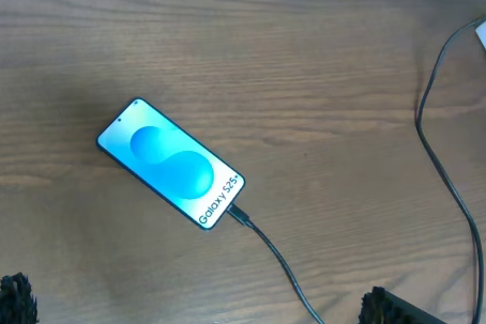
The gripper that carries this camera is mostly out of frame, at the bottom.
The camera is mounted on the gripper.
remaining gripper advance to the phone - 27.6 centimeters
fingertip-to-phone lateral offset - Left: 2.2 centimeters
